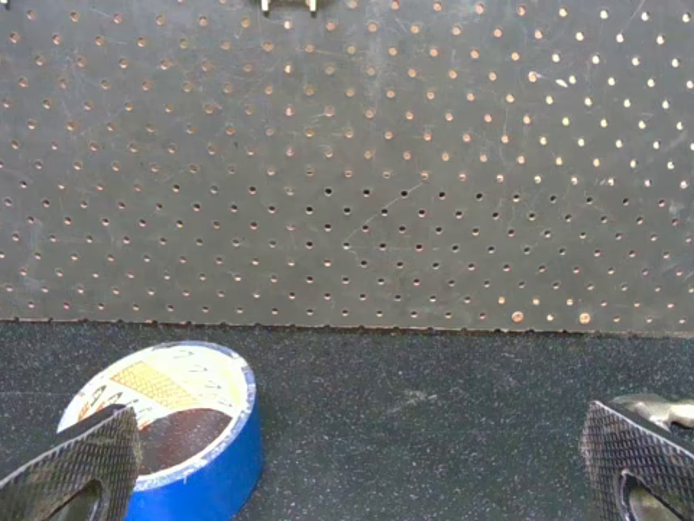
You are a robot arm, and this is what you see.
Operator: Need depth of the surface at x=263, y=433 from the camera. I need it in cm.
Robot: 27.6 cm.
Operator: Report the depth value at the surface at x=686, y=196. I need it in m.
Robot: 0.314 m.
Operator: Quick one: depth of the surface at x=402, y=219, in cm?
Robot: 32.4 cm.
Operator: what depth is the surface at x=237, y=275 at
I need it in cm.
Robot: 34.4 cm.
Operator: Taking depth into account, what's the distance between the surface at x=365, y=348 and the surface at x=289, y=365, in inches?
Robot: 2.2 in.
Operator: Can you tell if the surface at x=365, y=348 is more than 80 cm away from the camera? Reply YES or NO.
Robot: NO.
